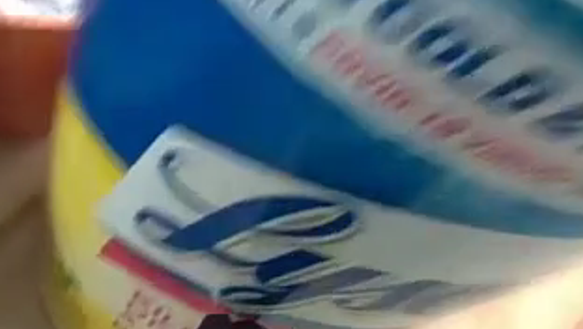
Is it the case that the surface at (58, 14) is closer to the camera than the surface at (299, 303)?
No
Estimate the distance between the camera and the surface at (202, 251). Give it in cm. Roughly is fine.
10
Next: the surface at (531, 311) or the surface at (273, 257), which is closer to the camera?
surface at (273, 257)
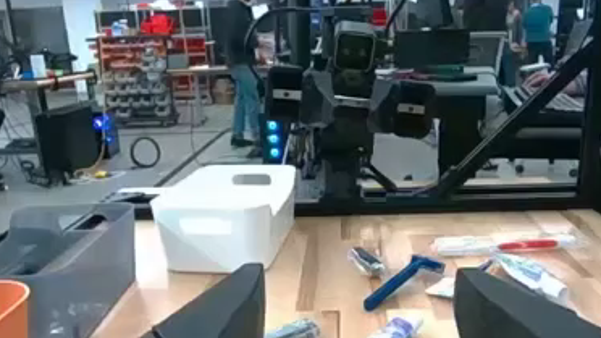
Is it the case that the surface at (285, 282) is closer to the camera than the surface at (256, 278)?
No
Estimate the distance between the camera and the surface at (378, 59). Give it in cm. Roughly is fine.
55
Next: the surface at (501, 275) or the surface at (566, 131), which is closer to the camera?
surface at (501, 275)
